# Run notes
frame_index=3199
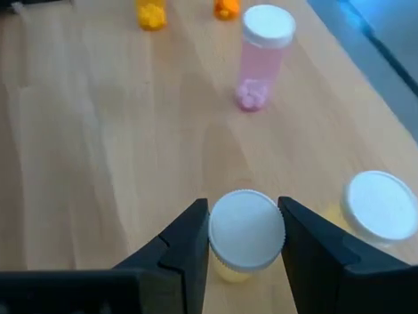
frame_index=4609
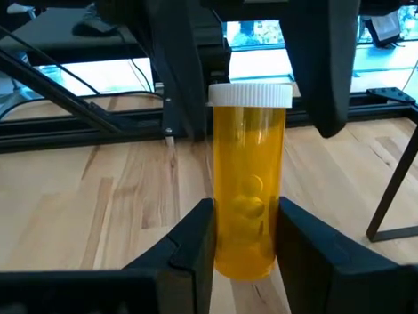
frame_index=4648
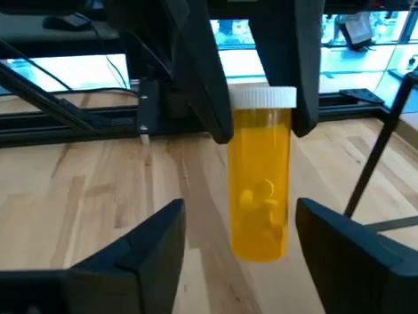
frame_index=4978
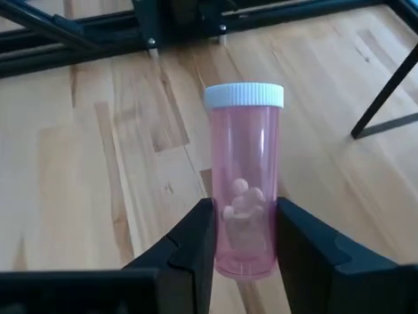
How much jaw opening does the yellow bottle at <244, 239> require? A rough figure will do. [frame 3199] 1 inch
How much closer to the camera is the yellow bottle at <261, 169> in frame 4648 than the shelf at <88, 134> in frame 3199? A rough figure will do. 10 inches
